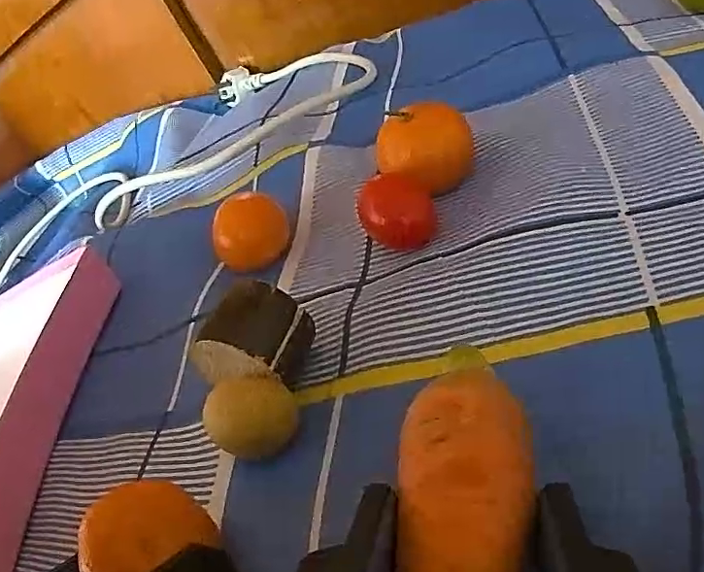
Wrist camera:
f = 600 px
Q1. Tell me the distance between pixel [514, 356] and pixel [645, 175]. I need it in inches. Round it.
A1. Best guess: 3 in.

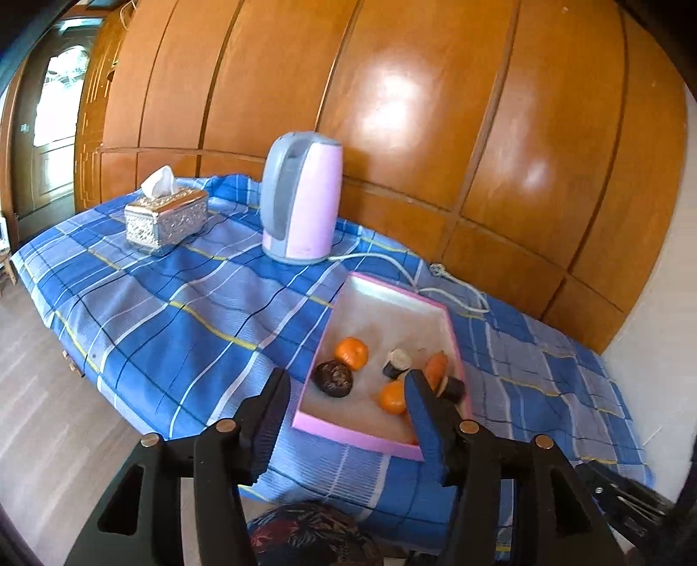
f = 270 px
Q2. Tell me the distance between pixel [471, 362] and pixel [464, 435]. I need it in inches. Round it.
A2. Best guess: 15 in.

